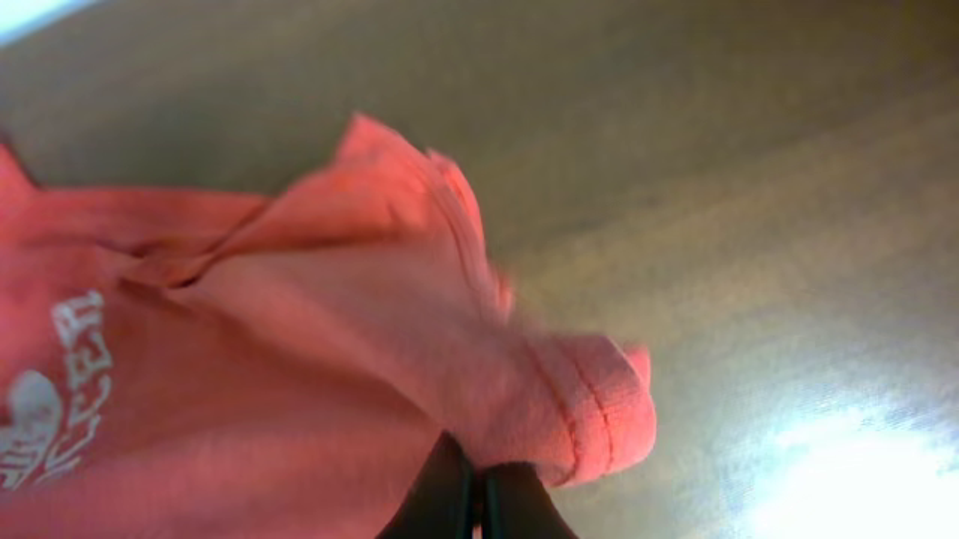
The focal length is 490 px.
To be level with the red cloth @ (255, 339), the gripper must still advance twenty-five centimetres.
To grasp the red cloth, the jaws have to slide left.
